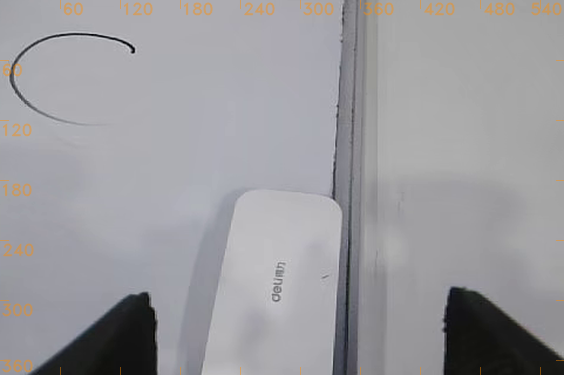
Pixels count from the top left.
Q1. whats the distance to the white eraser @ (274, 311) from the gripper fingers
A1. Around 16.4 centimetres, I'd say.

